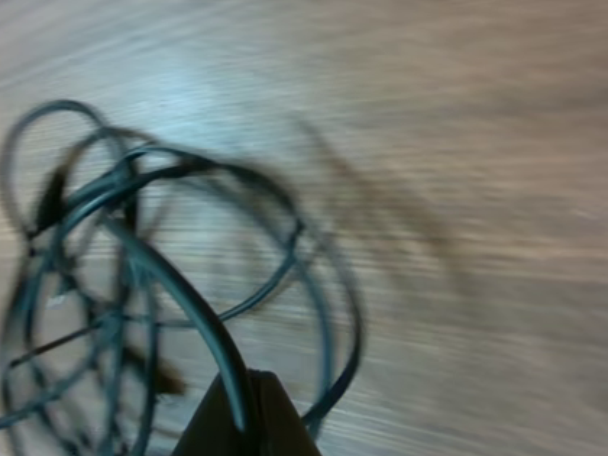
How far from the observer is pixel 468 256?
164 mm

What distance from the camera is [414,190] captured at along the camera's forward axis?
0.169m

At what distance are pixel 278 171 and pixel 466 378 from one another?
0.101 meters

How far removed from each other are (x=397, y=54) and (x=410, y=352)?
0.106 meters

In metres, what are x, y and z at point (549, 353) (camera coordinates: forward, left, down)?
(0.157, -0.076, 0.039)

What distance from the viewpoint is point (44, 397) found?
0.857 feet

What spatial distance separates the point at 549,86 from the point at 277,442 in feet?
0.448

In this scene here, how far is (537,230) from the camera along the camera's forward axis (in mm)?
155

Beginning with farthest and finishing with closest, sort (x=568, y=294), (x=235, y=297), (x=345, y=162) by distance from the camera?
1. (x=235, y=297)
2. (x=345, y=162)
3. (x=568, y=294)

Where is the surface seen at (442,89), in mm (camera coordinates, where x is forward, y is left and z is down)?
(163, -46, -47)

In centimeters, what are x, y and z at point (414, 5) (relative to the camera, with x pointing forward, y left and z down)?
(16.4, -3.7, -7.6)

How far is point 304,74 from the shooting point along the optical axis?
0.182 metres

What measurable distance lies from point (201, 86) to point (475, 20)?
0.109m

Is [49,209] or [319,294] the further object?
[49,209]

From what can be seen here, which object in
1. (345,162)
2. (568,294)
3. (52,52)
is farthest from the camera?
(52,52)

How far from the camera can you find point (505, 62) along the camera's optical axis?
0.506ft

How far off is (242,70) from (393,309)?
11.2 centimetres

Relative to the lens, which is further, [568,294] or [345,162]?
[345,162]

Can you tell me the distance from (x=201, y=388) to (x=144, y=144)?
0.118m

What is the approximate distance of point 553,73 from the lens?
150mm

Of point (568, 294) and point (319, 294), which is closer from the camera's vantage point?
point (568, 294)

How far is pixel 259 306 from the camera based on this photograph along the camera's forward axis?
0.650 ft

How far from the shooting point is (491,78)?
0.513 ft
